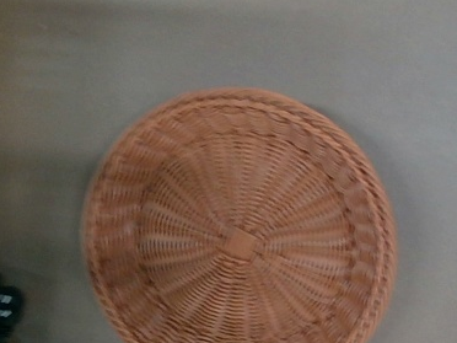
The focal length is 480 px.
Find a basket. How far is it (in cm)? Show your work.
Position in the image: (238, 236)
Opposite edges: (105, 310), (376, 175)
Size in pixels = √((376 − 105)² + (310 − 175)²) = 303 px
Physical size ≈ 28.7 cm
Depth = focal length × physical size ÷ size in pixels = 480 × 28.7 ÷ 303 = 45.5 cm
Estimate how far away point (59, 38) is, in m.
0.464
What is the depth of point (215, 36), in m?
0.450
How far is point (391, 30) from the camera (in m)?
0.435
